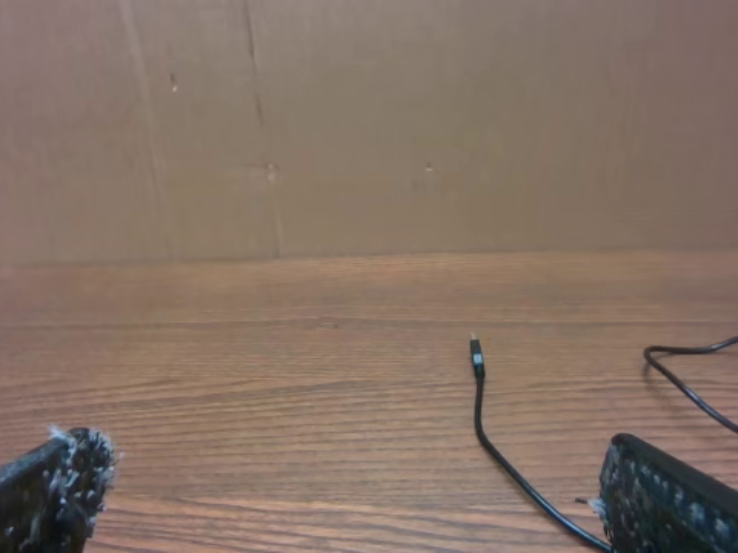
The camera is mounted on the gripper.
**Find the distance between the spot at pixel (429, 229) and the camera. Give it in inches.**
About 24.4in.

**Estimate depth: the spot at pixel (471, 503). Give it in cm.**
It's about 29.7cm away.

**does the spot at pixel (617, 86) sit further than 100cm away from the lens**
No

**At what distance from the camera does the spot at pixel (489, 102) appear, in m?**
0.550m from the camera.

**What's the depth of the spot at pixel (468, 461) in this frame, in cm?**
It's roughly 32.7cm from the lens.

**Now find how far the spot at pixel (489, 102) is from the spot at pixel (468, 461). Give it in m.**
0.391m or so.

